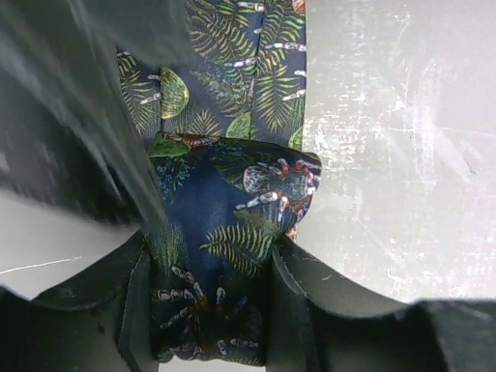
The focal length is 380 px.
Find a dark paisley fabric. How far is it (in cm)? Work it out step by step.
Location: (236, 193)
Opposite edges: (223, 358), (236, 139)
Size in pixels = sqrt((236 - 223)**2 + (358 - 139)**2) = 219 px
Physical size ~ 6.8 cm
Depth = focal length * physical size / size in pixels = 380 * 6.8 / 219 = 11.8 cm
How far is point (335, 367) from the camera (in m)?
0.06
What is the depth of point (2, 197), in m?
0.16
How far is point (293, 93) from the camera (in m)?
0.13
